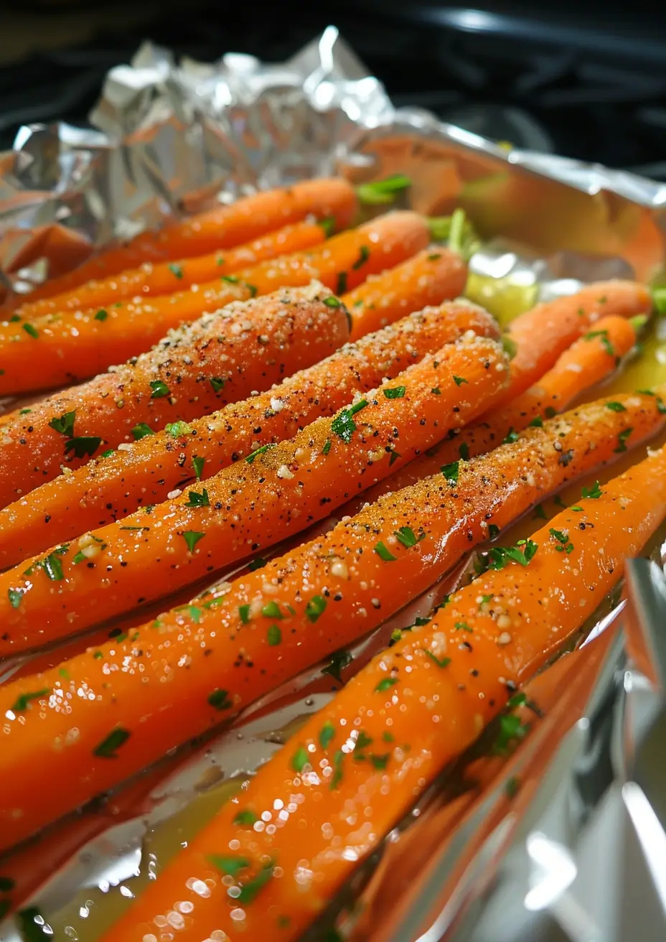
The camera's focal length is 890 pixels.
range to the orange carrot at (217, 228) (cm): 36
